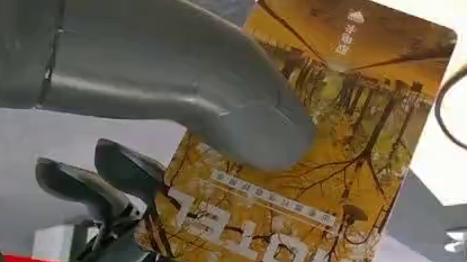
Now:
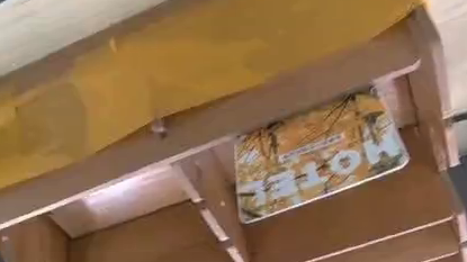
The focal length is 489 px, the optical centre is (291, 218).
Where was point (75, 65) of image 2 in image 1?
out of view
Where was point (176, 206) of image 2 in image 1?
out of view
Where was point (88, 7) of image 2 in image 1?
out of view
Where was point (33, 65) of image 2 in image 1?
out of view
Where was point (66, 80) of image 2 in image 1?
out of view
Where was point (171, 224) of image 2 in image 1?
out of view
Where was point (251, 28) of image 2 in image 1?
out of view
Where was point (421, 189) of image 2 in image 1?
out of view
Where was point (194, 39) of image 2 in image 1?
out of view
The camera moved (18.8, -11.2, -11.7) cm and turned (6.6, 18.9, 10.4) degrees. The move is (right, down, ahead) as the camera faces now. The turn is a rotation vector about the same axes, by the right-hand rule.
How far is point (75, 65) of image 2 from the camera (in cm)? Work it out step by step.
Same point in image 1: out of view, so can't triangulate
Depth ≈ 20.6 cm
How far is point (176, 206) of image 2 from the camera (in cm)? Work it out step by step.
Same point in image 1: out of view, so can't triangulate
Depth ≈ 26.9 cm
